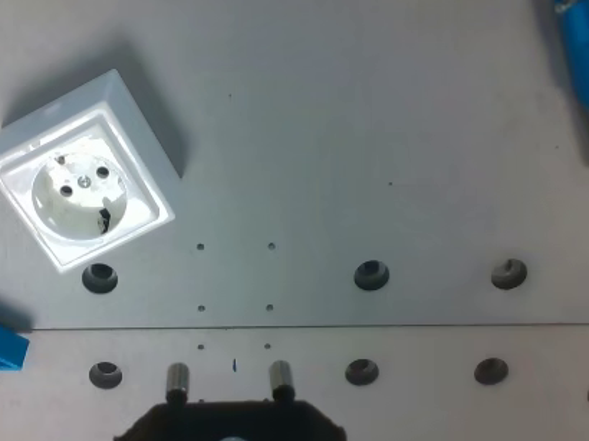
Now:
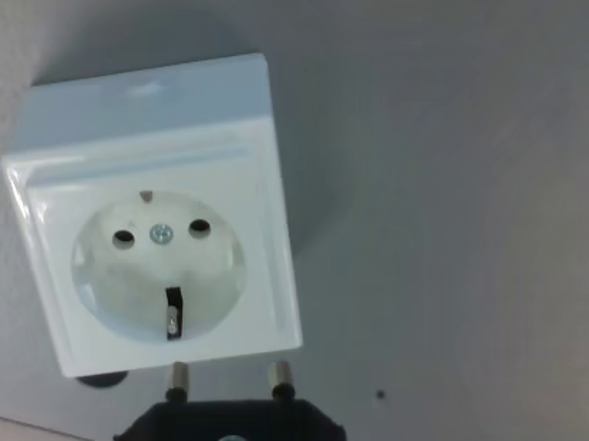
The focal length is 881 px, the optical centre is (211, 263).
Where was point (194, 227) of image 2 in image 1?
[100, 172]
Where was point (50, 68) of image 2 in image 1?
[8, 115]
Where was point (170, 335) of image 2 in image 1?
[102, 232]
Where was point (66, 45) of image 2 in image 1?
[11, 99]
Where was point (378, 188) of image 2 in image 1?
[210, 121]
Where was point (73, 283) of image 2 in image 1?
[41, 219]
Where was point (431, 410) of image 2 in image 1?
[306, 246]
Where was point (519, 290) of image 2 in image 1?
[321, 154]
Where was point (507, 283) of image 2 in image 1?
[312, 152]
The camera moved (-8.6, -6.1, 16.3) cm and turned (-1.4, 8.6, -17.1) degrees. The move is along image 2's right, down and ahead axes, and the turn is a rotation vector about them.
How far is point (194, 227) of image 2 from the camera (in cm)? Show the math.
Same point in image 1: (100, 172)
Lens distortion: small
Corrected for the turn = (100, 172) rotated by (1.4, -8.6, 17.1) degrees = (0, 98)
Disparity in x = 0 - 194 = -194 px
Pixels from centre = 0 - 211 = -211 px
Depth = (focal length * move right - pixels from centre * move ahead) / disparity = (881 * (-8.6) - (-211) * 16.3) / (-194) = (-7576.6 - (-3439.3)) / (-194) = -4137.3 / (-194) = 21.3 cm
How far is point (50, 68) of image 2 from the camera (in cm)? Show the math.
Same point in image 1: (8, 115)
Lens distortion: small
Corrected for the turn = (8, 115) rotated by (1.4, -8.6, 17.1) degrees = (-77, 10)
Disparity in x = -77 - 50 = -127 px
Pixels from centre = -77 - 211 = -288 px
Depth = (focal length * move right - pixels from centre * move ahead) / disparity = (881 * (-8.6) - (-288) * 16.3) / (-127) = (-7576.6 - (-4694.4)) / (-127) = -2882.2 / (-127) = 22.7 cm
